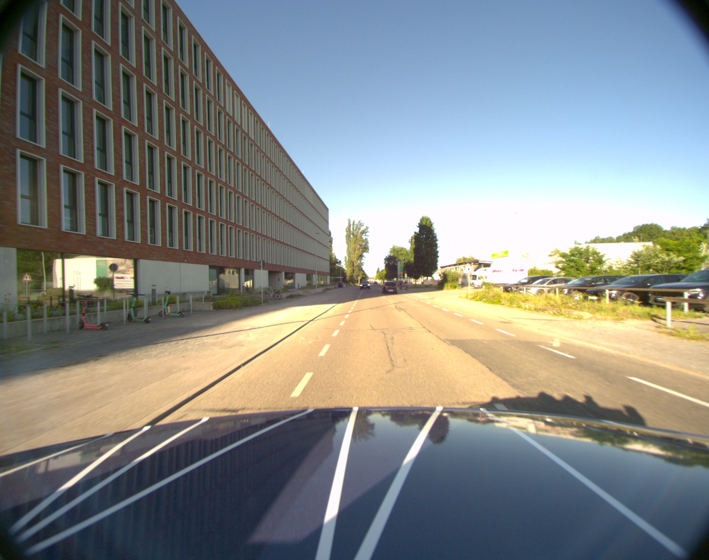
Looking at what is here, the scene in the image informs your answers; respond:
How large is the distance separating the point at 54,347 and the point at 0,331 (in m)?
2.42

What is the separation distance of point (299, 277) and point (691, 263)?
1874 inches

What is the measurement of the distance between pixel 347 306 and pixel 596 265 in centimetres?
2770

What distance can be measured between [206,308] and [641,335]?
18419mm

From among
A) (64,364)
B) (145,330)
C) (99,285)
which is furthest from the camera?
(99,285)

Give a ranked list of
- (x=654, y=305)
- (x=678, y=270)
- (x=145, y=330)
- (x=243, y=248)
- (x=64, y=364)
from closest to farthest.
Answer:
(x=64, y=364) → (x=145, y=330) → (x=654, y=305) → (x=243, y=248) → (x=678, y=270)

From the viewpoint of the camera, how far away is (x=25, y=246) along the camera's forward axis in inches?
390

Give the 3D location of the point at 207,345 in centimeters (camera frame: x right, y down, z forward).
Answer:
(-429, 180, 718)

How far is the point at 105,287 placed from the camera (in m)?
14.9

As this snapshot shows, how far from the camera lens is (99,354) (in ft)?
20.2

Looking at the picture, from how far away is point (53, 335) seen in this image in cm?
841

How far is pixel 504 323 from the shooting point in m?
10.4

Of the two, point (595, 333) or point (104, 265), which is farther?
point (104, 265)

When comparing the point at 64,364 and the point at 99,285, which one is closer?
the point at 64,364

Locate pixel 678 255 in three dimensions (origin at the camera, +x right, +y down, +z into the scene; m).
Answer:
(34.13, -2.89, 26.35)

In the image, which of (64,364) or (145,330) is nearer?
(64,364)

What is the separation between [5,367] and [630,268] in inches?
1784

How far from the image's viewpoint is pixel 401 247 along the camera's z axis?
2981 inches

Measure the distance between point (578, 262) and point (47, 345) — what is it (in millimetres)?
38014

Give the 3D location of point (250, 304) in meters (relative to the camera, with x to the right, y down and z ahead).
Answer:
(-6.87, 1.41, 16.25)

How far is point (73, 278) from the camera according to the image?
15175mm

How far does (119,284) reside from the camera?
14756mm

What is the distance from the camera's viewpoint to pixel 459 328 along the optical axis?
9417 millimetres
